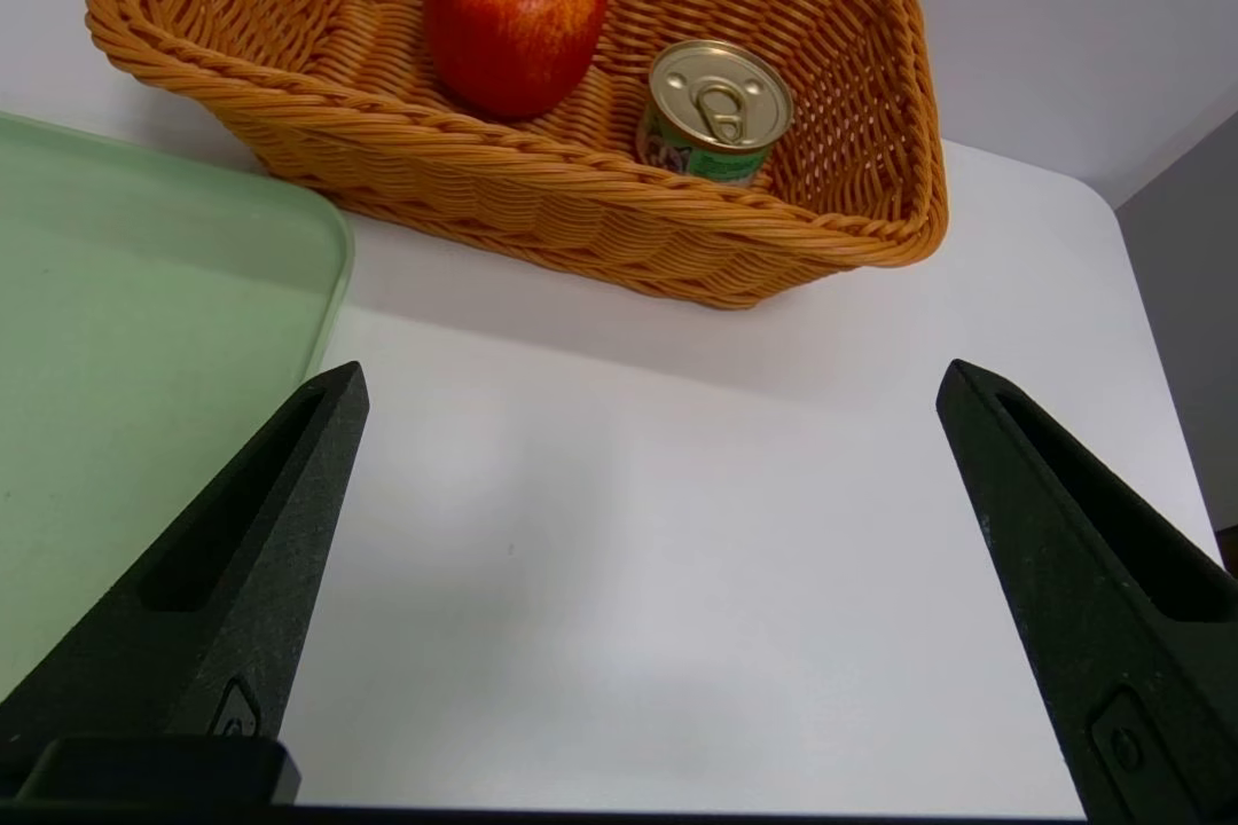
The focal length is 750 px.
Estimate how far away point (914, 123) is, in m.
0.288
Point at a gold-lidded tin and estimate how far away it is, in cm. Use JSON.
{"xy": [718, 109], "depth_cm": 32.7}
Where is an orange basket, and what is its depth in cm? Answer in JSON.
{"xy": [556, 218], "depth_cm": 27.9}
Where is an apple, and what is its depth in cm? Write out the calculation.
Pixel: (514, 46)
Edges: (431, 60), (592, 60)
Apparent span = 592 - 431 = 161 px
Physical span ≈ 6.9 cm
Depth = focal length · physical span / apparent span = 750 · 6.9 / 161 = 32.1 cm
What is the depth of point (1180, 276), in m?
0.603
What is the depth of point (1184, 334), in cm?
63.9
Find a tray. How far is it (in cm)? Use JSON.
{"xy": [77, 298], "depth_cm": 27.0}
